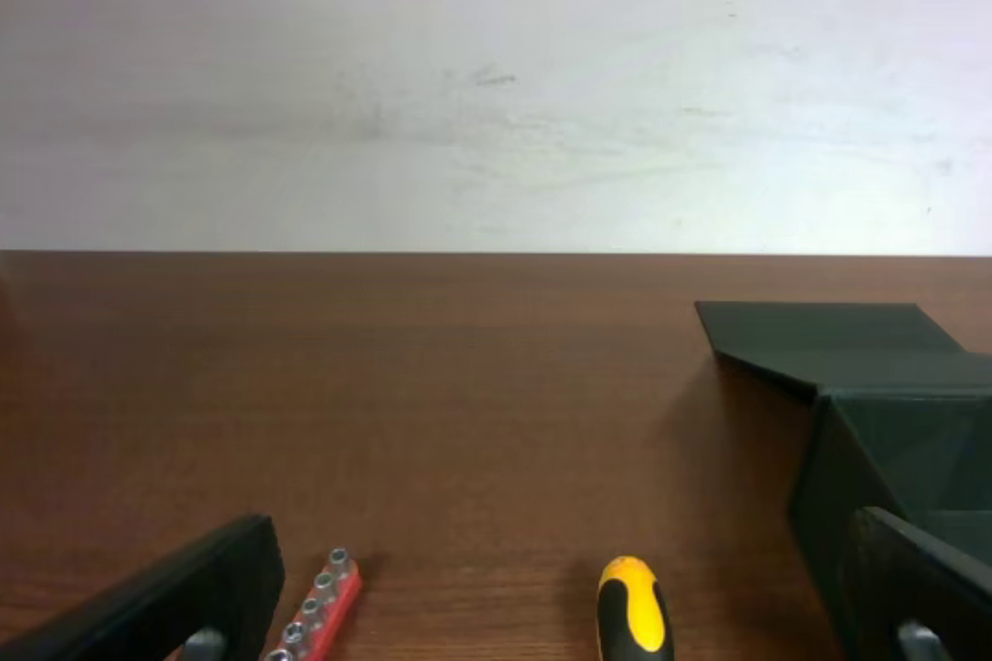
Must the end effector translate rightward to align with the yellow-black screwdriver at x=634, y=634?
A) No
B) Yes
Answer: B)
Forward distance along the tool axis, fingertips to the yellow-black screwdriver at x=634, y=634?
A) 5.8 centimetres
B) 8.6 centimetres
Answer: B)
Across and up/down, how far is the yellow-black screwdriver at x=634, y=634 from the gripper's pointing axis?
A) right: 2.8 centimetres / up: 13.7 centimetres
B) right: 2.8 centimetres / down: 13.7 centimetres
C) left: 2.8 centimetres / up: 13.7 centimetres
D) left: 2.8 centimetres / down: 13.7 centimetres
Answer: B)
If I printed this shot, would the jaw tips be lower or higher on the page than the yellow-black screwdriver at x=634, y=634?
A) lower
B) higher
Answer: B)
